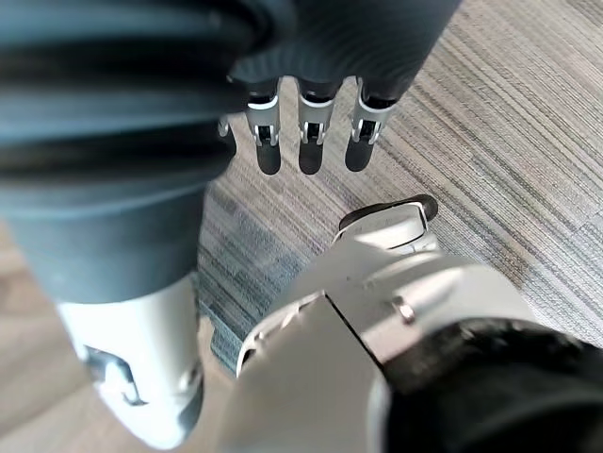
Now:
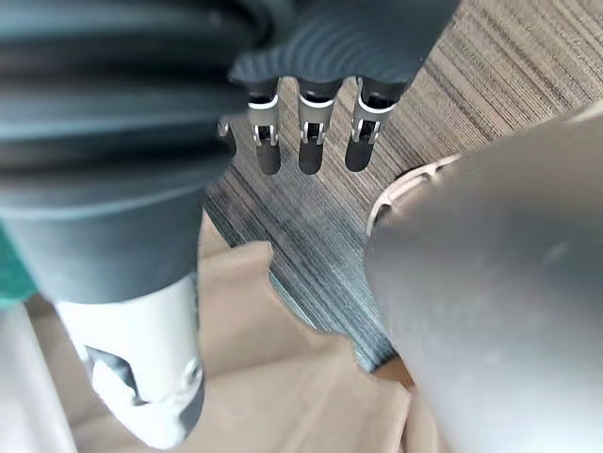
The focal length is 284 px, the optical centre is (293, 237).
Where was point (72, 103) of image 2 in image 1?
on the gripper
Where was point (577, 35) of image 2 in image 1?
[481, 83]
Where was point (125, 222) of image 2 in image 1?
on the gripper
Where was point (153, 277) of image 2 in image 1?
on the gripper
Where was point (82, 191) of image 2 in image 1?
on the gripper
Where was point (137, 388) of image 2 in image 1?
on the gripper
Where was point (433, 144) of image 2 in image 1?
[370, 187]
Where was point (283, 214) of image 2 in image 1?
[236, 264]
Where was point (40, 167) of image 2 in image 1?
on the gripper
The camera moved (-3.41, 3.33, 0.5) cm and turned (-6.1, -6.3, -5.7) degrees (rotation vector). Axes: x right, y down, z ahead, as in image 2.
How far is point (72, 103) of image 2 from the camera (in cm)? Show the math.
In image 1: it moves with the camera, so can't triangulate
Estimated depth ≈ 4.2 cm
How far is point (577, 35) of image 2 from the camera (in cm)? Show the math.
In image 1: (481, 83)
Lens distortion: too large to triangulate
Estimated depth ≈ 44.5 cm
